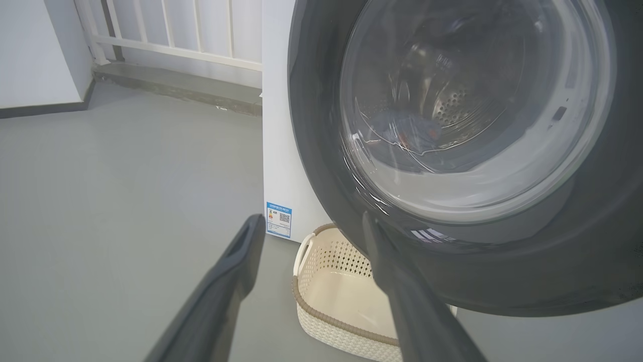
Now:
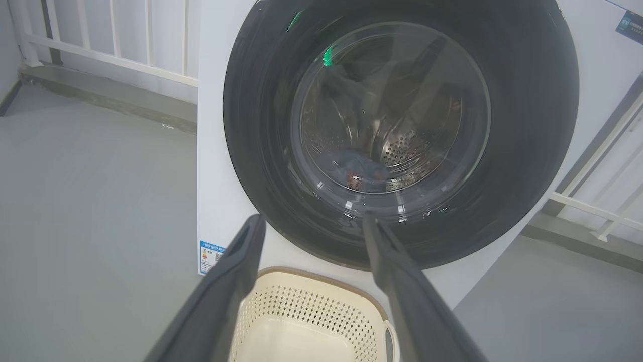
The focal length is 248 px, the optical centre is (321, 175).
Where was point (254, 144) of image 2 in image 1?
[311, 107]
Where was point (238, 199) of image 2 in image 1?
[297, 163]
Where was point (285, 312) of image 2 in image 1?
[343, 266]
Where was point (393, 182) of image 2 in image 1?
[447, 139]
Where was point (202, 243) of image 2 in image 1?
[268, 204]
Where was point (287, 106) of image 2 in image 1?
[340, 68]
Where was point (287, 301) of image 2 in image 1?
[344, 256]
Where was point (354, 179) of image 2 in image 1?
[406, 138]
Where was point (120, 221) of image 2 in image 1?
[194, 191]
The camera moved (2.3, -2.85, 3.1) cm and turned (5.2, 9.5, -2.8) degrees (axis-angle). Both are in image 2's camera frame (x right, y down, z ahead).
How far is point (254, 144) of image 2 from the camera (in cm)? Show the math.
Same point in image 1: (311, 107)
Lens distortion: small
With the camera's turn undone = (311, 107) rotated by (-5.2, -9.5, 2.8) degrees = (273, 128)
Disparity in x = 273 - 254 = 19 px
Pixels from centre = 273 - 321 = -48 px
Depth = (focal length · move right - pixels from centre · move ahead) / disparity = (248 · 2.3 - (-48) · 3.1) / 19 = (570.4 - (-148.8)) / 19 = 719.2 / 19 = 37.9 cm
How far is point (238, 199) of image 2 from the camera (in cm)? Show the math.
Same point in image 1: (297, 163)
Lens distortion: small
With the camera's turn undone = (297, 163) rotated by (-5.2, -9.5, 2.8) degrees = (255, 183)
Disparity in x = 255 - 238 = 17 px
Pixels from centre = 255 - 321 = -66 px
Depth = (focal length · move right - pixels from centre · move ahead) / disparity = (248 · 2.3 - (-66) · 3.1) / 17 = (570.4 - (-204.6)) / 17 = 775 / 17 = 45.6 cm
